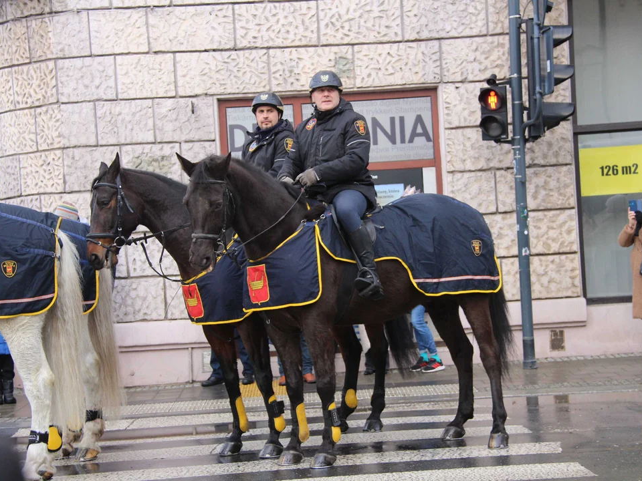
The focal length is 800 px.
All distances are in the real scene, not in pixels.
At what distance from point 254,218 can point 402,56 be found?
208 inches

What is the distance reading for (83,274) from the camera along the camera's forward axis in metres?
6.29

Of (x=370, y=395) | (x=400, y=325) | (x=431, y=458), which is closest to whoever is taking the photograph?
(x=431, y=458)

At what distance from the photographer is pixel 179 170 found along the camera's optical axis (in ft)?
33.6

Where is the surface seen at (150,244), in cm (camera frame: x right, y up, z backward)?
(-219, -6, -1024)

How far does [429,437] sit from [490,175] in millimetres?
4769

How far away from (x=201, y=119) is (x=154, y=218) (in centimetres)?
410

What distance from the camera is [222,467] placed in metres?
5.88

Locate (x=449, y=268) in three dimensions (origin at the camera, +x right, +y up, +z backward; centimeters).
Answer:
(101, -22, -632)

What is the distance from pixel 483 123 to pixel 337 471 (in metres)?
5.22

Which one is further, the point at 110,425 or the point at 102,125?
the point at 102,125

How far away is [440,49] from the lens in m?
10.4

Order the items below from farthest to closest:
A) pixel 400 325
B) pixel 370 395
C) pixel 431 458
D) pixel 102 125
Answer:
pixel 102 125
pixel 370 395
pixel 400 325
pixel 431 458

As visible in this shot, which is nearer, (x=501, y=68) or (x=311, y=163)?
(x=311, y=163)

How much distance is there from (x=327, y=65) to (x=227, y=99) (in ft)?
4.48

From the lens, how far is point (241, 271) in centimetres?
649

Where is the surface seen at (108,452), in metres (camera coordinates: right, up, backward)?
(-1.77, -1.76, -6.63)

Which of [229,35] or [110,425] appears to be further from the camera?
[229,35]

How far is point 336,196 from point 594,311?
5.57 meters

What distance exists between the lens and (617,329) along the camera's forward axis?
10.4 meters

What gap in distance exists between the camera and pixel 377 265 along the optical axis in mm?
6205

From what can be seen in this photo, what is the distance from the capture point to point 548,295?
407 inches

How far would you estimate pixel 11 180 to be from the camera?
416 inches
